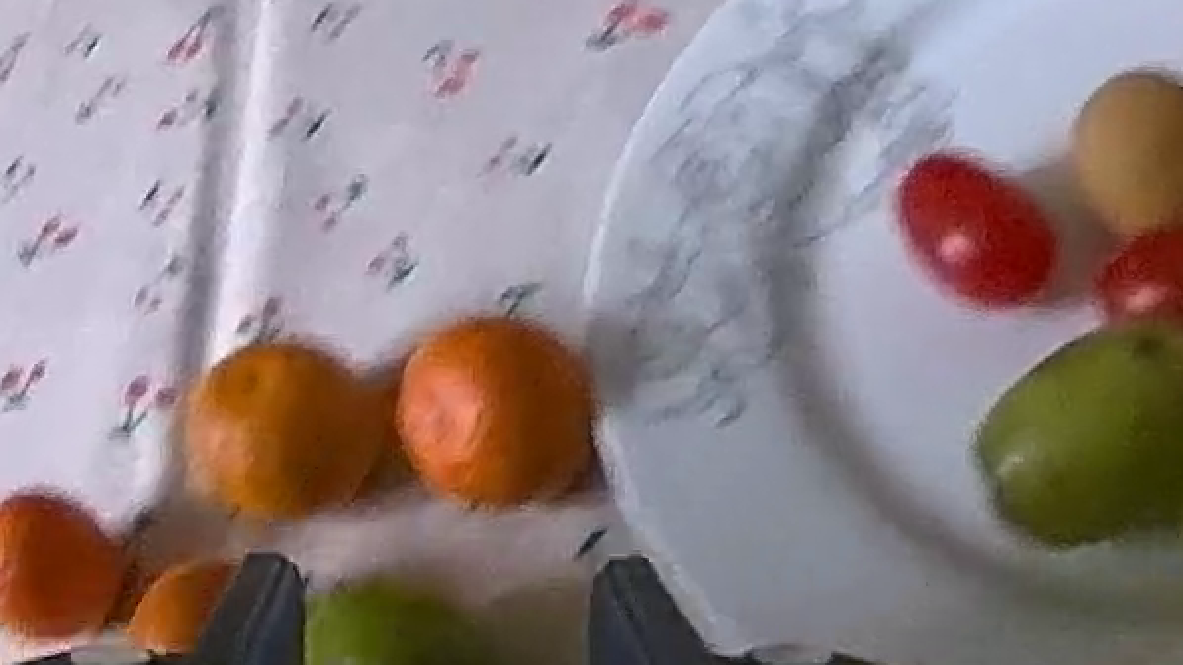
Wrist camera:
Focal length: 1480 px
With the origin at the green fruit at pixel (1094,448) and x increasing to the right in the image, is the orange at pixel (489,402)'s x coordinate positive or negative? negative
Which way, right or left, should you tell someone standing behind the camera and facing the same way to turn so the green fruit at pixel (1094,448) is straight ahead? right
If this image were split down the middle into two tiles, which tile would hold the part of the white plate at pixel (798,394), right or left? right
